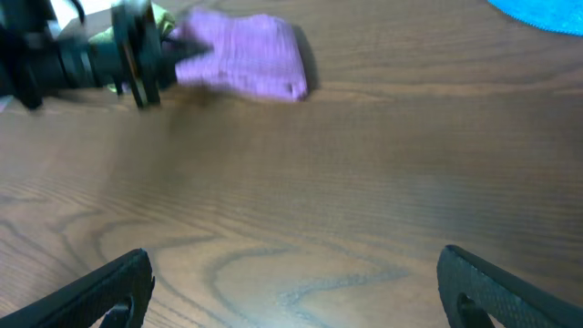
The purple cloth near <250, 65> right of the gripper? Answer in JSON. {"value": false}
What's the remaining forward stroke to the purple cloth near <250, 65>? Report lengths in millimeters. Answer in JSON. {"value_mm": 308}
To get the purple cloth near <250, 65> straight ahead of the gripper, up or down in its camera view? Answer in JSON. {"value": "up"}
